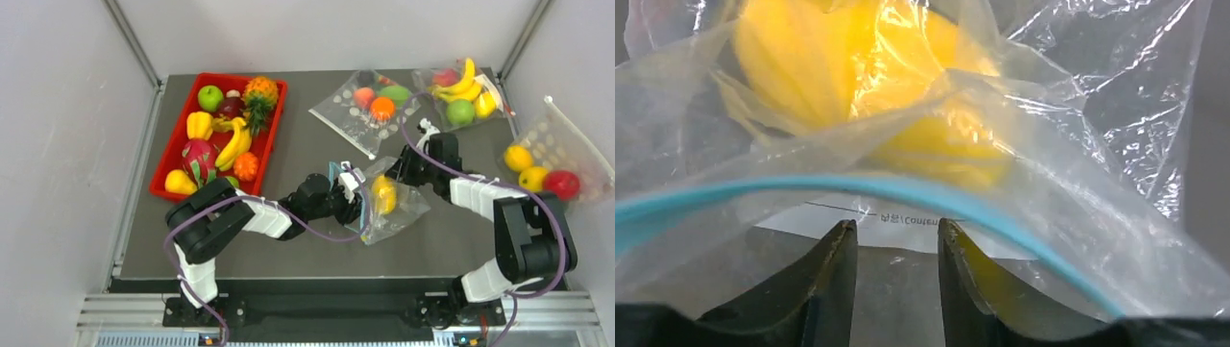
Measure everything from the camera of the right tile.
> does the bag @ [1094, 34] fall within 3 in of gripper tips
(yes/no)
no
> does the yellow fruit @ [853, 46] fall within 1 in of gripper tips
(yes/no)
no
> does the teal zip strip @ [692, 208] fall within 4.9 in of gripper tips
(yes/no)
yes
